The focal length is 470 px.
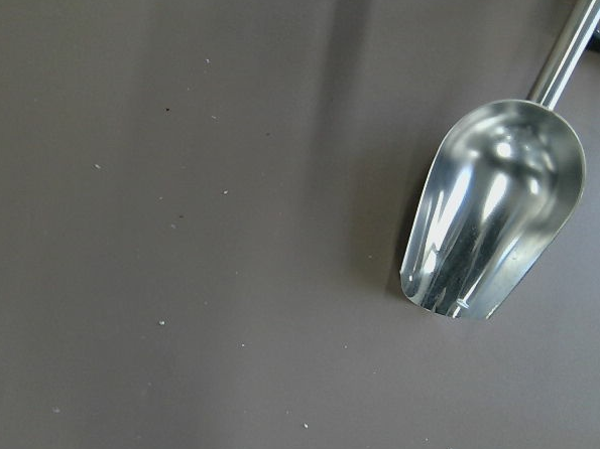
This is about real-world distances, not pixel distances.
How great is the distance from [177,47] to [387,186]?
0.174 meters

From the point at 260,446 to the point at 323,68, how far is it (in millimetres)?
263

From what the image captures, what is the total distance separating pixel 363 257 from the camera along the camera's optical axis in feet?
1.067

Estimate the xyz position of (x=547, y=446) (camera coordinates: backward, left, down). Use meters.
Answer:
(-0.329, -0.176, 0.158)

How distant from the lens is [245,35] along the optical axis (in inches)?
12.87

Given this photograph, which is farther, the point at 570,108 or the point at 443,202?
the point at 570,108

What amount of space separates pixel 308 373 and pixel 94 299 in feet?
0.493

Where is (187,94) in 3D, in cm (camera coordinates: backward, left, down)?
(-32.0, 7.7, -8.9)

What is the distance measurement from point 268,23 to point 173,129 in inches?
3.95

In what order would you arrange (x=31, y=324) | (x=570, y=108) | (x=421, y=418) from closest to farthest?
1. (x=31, y=324)
2. (x=421, y=418)
3. (x=570, y=108)

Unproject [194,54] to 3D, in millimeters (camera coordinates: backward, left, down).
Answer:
(-322, 73, -117)

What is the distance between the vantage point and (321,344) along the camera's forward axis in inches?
12.54

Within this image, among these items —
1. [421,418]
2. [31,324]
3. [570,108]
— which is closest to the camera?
[31,324]

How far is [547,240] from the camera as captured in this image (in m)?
0.308

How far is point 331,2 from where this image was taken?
33.4 cm

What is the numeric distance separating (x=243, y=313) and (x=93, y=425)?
0.119 metres

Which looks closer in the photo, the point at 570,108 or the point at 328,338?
the point at 328,338

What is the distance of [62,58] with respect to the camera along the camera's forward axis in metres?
0.314

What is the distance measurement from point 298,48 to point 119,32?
123mm

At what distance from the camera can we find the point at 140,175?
0.314 m

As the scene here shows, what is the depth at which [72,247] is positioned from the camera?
1.006ft

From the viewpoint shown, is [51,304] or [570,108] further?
[570,108]

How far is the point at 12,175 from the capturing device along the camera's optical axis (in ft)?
1.004
